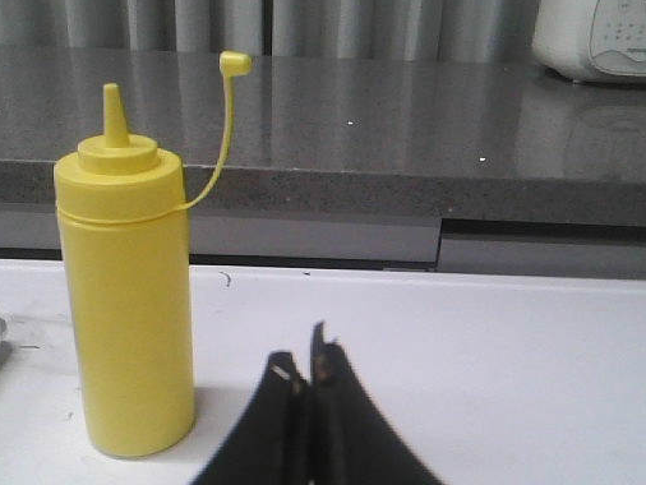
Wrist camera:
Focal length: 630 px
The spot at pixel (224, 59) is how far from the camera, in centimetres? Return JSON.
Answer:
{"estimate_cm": 26}
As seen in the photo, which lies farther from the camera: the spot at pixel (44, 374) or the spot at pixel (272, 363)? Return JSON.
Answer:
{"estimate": "spot at pixel (44, 374)"}
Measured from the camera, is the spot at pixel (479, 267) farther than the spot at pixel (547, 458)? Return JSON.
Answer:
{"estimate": true}
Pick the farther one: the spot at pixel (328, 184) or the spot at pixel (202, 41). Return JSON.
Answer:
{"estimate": "spot at pixel (202, 41)"}
